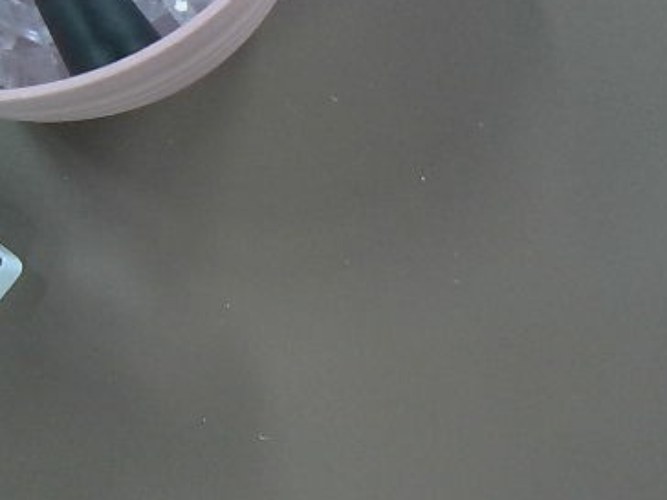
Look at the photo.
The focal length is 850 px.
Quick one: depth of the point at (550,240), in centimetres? It's roughly 33 centimetres from the lens.
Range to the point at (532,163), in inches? I'd estimate 13 inches.
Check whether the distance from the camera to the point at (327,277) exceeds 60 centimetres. Nope
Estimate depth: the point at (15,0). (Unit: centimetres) 32 centimetres or so.
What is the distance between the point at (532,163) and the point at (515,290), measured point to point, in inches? About 2 inches apart.
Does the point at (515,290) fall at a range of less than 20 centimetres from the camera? Nope
